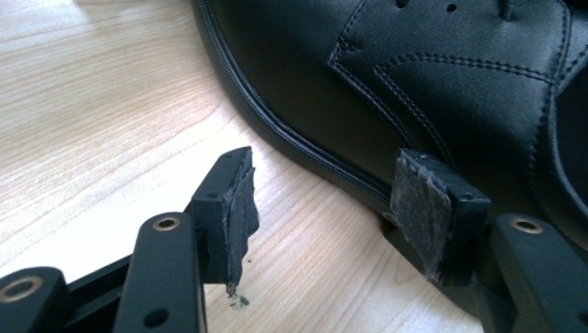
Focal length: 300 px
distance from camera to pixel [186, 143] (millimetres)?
149 mm
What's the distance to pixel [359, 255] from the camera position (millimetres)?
151 mm
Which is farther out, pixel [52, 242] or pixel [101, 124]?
pixel [101, 124]
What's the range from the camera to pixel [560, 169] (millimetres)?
91 mm
